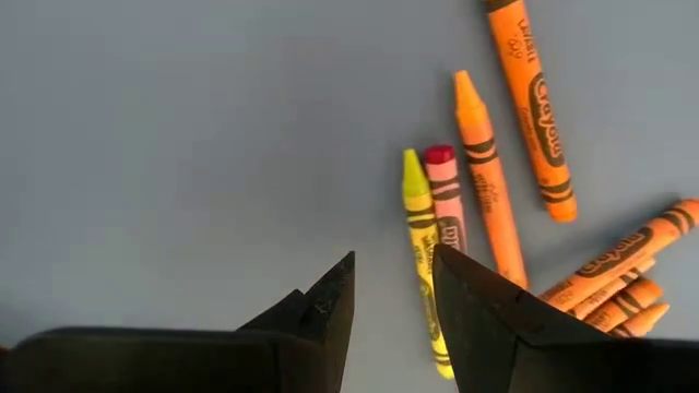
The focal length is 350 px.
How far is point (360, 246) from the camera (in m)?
0.13
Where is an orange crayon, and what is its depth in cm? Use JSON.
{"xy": [487, 187], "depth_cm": 12.2}
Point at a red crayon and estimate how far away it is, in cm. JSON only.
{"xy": [447, 197], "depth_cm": 12.3}
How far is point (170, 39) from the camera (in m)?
0.10
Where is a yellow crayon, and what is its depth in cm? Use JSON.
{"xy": [422, 254], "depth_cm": 13.3}
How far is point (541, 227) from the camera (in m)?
0.14
